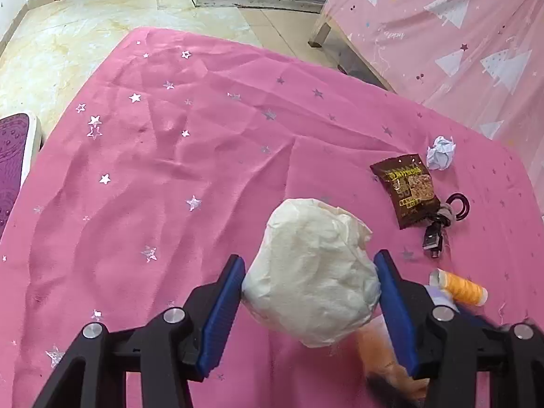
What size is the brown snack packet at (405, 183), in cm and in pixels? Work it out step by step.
Actual size ≈ 5.8 cm
Edges: (393, 157), (423, 219)
Apparent size = √((423 - 393)² + (219 - 157)²) = 69 px
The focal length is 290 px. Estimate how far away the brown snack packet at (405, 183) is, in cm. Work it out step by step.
Distance = focal length · actual size / apparent size = 290 · 5.8 / 69 = 24.4 cm
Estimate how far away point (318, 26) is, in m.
1.687
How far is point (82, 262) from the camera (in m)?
0.121
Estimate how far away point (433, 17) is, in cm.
110.2
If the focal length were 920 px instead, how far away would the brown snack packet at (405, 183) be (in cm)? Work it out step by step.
Distance = focal length · actual size / apparent size = 920 · 5.8 / 69 = 77.3 cm
